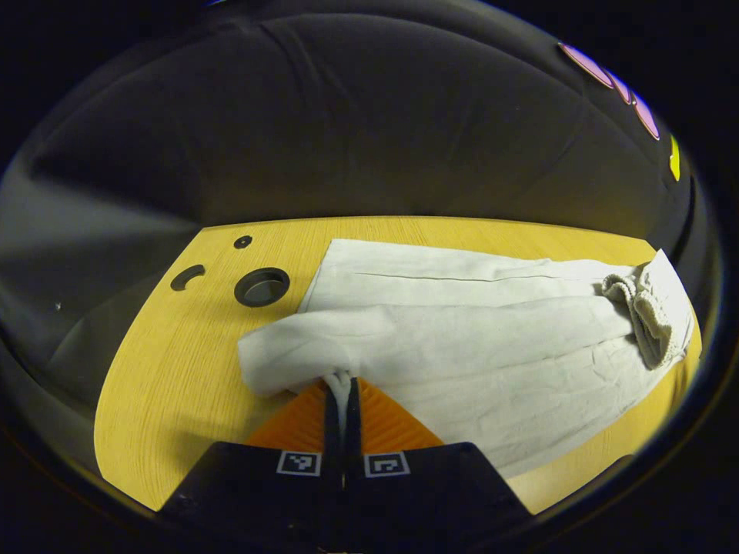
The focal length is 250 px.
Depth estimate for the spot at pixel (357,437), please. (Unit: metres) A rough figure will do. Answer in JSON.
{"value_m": 0.08}
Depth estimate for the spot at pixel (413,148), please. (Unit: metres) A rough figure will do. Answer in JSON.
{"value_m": 0.21}
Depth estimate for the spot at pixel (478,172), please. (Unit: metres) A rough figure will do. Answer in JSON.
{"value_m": 0.24}
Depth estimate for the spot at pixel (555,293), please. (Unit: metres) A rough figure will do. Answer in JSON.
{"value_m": 0.20}
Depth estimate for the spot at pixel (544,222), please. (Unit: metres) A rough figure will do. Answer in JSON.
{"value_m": 0.33}
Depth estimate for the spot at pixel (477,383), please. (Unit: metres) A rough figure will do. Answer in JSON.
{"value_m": 0.13}
